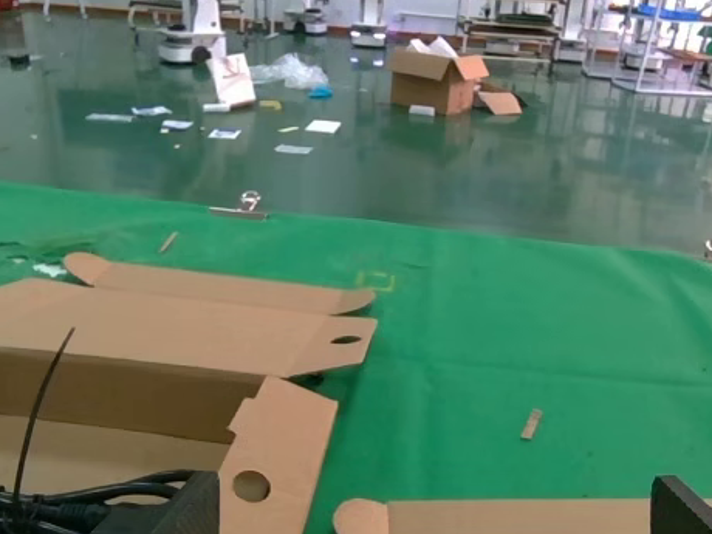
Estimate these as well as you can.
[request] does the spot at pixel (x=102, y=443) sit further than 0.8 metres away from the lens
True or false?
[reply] False
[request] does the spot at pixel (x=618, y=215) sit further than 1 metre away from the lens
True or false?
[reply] True
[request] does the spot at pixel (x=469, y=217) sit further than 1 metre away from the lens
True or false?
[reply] True
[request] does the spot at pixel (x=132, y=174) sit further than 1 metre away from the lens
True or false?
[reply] True
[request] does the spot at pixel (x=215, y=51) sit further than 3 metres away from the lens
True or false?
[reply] True
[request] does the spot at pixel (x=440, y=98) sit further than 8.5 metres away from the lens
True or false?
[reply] False
